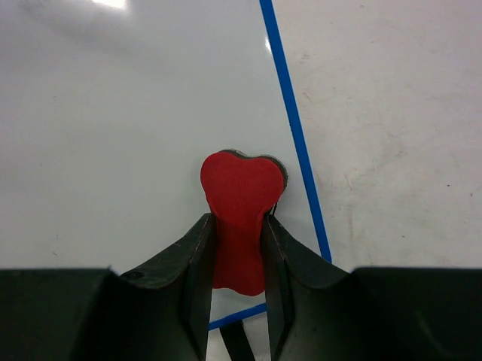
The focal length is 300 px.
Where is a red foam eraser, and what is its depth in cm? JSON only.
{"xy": [243, 186], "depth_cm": 13.4}
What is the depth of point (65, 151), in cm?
14.5
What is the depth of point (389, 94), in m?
0.26
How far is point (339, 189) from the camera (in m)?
0.23
